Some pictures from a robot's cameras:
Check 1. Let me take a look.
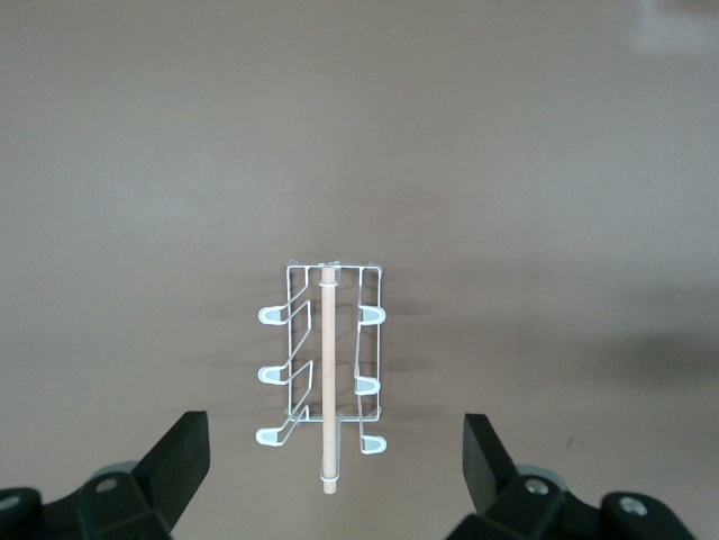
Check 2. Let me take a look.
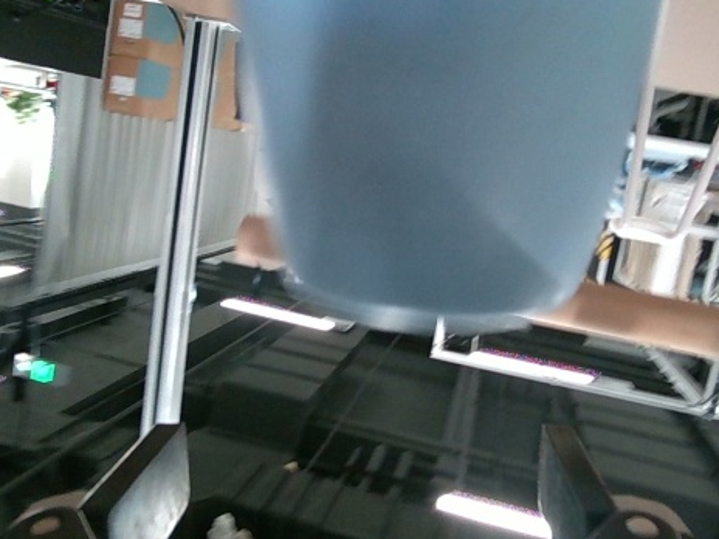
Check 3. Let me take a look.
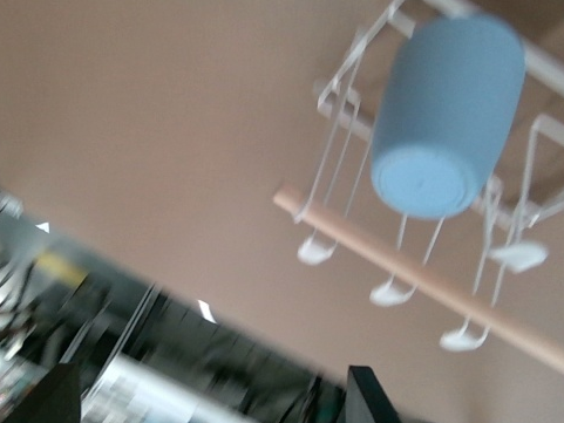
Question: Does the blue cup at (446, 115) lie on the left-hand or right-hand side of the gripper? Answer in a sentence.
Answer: Relative to the gripper, the blue cup at (446, 115) is on the right.

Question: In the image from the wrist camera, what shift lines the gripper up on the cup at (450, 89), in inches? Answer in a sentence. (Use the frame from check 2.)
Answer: In the plane perpendicular to the gripper's axis, the tool must move to align with the cup at (450, 89) by 0.8in right and 3.7in up.

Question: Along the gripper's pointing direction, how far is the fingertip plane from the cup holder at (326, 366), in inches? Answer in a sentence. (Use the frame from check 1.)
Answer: The forward offset of the cup holder at (326, 366) from the gripper's fingertips along the gripper's pointing direction is 11.5in.

